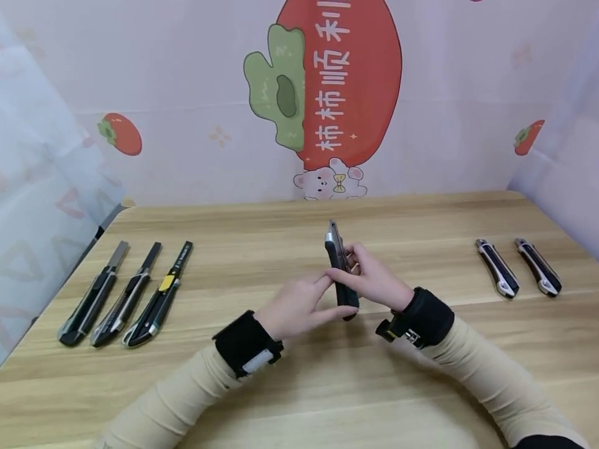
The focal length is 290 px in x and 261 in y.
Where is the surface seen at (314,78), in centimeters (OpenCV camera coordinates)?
(2.9, -30.8, 55.5)

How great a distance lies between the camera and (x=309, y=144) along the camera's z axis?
0.646m

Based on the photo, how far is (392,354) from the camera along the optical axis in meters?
0.411

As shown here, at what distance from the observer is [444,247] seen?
1.858 ft

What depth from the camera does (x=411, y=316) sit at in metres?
0.316

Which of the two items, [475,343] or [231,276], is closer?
[475,343]

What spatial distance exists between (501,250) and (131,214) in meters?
0.803

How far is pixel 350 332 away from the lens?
0.445m

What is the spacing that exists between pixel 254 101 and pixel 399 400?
58.9cm

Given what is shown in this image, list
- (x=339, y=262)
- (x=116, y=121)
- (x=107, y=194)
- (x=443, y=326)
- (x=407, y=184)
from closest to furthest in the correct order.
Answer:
1. (x=443, y=326)
2. (x=339, y=262)
3. (x=116, y=121)
4. (x=407, y=184)
5. (x=107, y=194)

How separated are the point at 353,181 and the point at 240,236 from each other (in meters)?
0.298

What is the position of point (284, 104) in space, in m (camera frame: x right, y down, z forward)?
(-0.028, -0.251, 0.564)

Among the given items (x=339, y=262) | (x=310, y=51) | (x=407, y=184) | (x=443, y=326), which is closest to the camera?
(x=443, y=326)

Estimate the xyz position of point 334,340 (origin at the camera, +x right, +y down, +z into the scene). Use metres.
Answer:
(0.052, 0.193, 0.437)

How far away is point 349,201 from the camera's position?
2.341 ft

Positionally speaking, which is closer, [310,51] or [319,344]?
[319,344]

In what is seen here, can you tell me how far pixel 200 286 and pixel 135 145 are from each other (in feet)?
1.112

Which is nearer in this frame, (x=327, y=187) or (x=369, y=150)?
(x=369, y=150)

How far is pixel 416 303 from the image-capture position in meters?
0.320

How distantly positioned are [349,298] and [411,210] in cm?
39.9

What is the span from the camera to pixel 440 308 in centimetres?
32.0

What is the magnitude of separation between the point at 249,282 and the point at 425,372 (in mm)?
327

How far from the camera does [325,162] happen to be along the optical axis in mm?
669
